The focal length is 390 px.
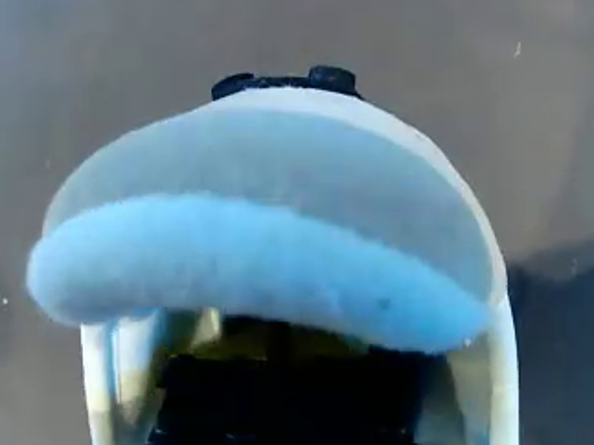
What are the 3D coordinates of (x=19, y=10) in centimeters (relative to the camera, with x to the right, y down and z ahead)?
(-15.4, -11.2, 15.0)

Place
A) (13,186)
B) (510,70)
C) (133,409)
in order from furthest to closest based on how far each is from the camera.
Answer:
(13,186), (510,70), (133,409)

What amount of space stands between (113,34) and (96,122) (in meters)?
0.041

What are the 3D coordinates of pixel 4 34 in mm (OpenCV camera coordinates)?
(-163, -98, 152)

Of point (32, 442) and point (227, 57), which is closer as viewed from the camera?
point (227, 57)

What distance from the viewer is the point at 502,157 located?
13.3 cm

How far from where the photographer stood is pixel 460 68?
0.133 m

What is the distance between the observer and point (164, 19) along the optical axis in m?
0.142

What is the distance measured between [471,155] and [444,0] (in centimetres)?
6.4

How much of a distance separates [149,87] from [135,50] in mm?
20

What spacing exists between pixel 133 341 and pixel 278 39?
119mm

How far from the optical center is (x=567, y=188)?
0.430ft

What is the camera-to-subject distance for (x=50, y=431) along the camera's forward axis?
0.161 meters

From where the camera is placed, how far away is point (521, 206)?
0.438 feet

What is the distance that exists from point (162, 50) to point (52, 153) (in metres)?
0.070

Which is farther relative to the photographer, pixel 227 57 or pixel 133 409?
pixel 227 57

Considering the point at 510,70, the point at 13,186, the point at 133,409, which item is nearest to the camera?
the point at 133,409

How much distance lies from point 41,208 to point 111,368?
0.401 feet

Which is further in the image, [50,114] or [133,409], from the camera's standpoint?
[50,114]

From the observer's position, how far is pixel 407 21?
0.438 ft

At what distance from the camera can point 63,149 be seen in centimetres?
15.0

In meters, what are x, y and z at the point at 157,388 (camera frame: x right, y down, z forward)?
(-0.030, 0.037, 0.076)

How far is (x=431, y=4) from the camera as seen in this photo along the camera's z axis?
0.132m
